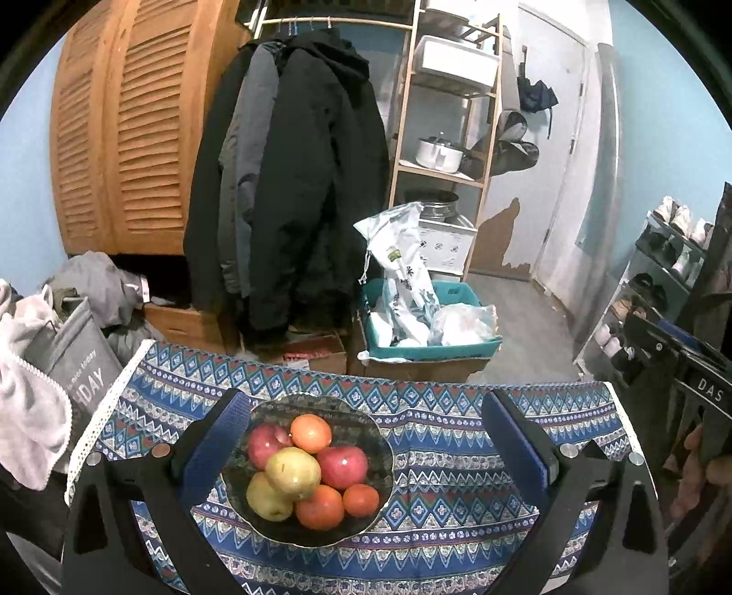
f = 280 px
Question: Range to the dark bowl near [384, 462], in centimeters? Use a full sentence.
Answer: Relative to the camera, the dark bowl near [384, 462] sits at a depth of 35.4 cm.

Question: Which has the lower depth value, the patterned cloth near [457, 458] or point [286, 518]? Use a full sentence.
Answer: Of the patterned cloth near [457, 458] and point [286, 518], the lower depth value goes to point [286, 518].

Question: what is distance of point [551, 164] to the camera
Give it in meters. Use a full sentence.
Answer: Looking through the camera, point [551, 164] is about 1.364 m away.

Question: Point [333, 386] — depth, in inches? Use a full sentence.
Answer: In camera coordinates, point [333, 386] has a depth of 19.3 in.

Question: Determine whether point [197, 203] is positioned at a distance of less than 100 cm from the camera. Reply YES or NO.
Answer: YES

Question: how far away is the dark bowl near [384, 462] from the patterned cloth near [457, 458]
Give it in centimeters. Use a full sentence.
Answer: The distance separating the patterned cloth near [457, 458] and the dark bowl near [384, 462] is roughly 13.5 cm.

